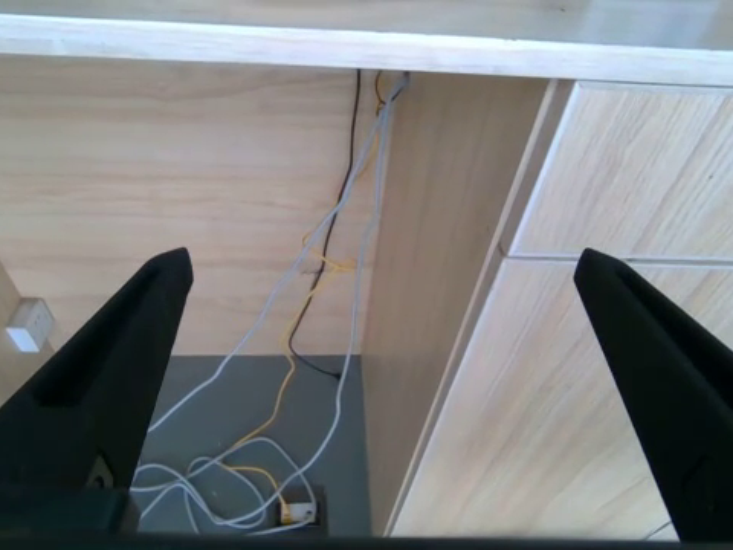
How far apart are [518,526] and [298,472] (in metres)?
0.47

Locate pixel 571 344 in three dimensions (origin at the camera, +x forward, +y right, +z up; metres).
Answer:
(0.460, 0.186, -0.064)

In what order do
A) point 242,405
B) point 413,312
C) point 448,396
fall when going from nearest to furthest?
point 448,396
point 413,312
point 242,405

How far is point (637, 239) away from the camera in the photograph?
390 millimetres

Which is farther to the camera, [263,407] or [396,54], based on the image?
[263,407]

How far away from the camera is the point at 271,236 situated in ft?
3.15

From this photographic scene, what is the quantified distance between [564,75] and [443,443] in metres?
0.42

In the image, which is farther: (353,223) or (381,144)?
(353,223)

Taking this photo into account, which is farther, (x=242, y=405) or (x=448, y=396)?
(x=242, y=405)

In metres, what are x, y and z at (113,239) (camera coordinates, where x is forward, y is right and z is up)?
(0.952, -0.483, 0.067)

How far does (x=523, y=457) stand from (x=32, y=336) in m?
0.99

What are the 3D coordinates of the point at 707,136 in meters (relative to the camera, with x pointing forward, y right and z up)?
(0.320, 0.211, 0.085)

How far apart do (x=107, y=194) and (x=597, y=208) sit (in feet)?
2.68

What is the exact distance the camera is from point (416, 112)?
0.64 metres

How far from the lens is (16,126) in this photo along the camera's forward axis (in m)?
0.78

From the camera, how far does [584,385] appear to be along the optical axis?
509 mm

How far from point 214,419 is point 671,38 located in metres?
1.07

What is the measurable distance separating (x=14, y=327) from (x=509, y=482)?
0.97 meters

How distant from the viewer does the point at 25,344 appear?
40.57 inches

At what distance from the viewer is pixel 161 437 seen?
107.7cm

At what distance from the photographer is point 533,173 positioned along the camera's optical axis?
1.099ft

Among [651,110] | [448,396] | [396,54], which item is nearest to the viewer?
[396,54]

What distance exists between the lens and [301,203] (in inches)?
35.79
